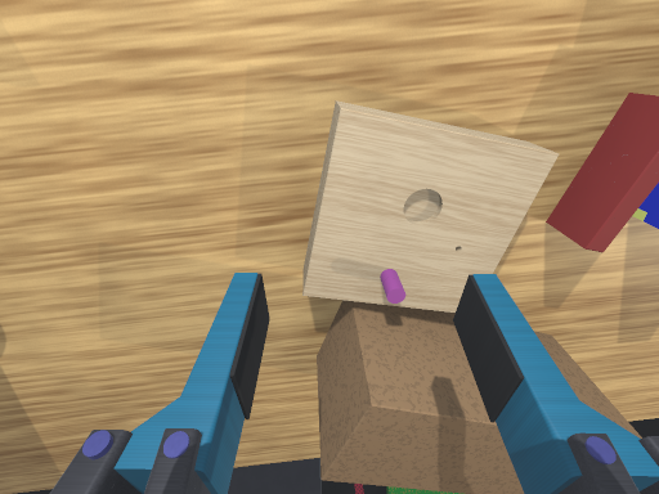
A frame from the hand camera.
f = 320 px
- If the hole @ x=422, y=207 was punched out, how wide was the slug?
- 0.02 m.
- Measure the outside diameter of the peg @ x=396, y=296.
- 0.01 m.
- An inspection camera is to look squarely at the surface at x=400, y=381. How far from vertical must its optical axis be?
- 90°.
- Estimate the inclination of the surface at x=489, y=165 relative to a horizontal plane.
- 0°.
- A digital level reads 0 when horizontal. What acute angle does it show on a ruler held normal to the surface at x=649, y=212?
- 0°.
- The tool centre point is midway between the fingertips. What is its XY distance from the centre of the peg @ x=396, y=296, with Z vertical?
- 0.06 m.
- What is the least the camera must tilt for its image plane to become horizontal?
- 31°.
